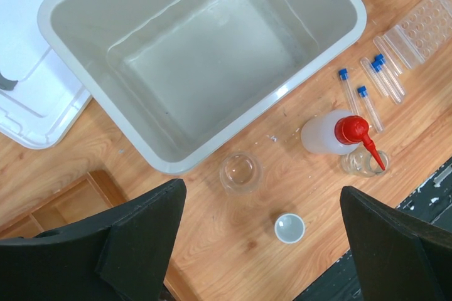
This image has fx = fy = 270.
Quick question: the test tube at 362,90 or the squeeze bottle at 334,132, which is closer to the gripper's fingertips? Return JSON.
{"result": "squeeze bottle"}
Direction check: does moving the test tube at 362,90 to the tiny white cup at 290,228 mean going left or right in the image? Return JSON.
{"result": "left"}
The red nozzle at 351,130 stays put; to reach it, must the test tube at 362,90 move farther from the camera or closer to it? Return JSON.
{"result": "closer"}
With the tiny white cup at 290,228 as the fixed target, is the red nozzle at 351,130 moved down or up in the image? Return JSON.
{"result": "down"}
